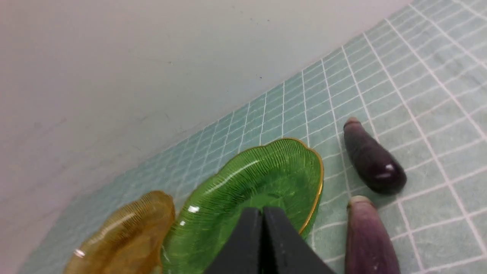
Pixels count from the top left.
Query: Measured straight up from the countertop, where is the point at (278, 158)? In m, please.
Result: 0.017 meters
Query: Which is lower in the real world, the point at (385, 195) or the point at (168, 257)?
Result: The point at (385, 195)
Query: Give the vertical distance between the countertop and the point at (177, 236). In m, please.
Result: 0.029 meters
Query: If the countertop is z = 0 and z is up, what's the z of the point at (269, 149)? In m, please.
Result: 0.030 meters
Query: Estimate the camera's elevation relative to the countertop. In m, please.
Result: 0.274 meters
